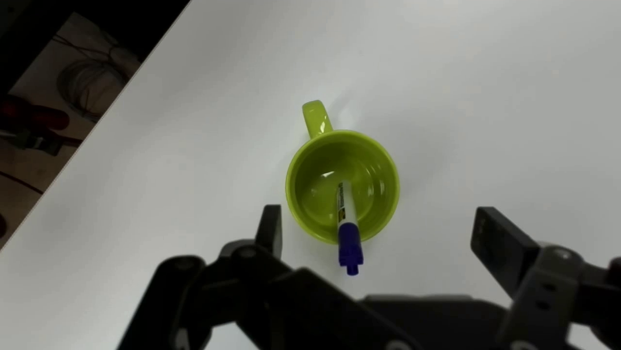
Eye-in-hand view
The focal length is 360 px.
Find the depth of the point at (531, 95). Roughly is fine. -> approximately 14 inches
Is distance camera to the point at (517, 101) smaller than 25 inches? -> yes
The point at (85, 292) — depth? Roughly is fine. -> approximately 14 inches
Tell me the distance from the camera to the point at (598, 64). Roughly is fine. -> approximately 14 inches
